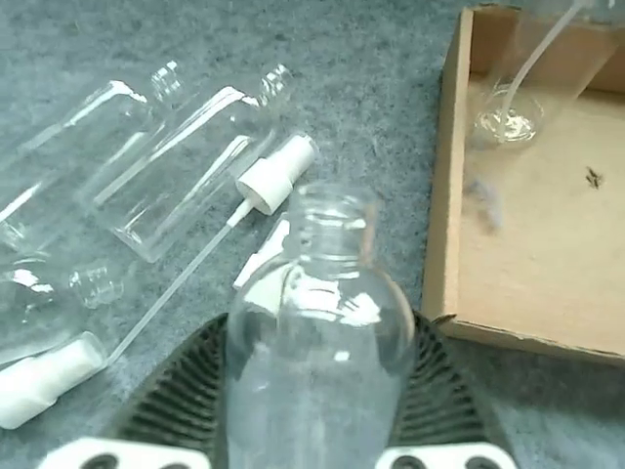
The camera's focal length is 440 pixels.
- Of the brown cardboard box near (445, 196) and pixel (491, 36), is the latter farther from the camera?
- Yes
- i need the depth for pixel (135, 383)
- Approx. 7.5 inches
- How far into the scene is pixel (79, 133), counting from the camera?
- Approx. 9.1 inches
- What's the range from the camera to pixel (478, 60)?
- Approx. 9.2 inches
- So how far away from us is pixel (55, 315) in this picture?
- Approx. 7.9 inches
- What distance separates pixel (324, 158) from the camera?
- Approx. 9.0 inches
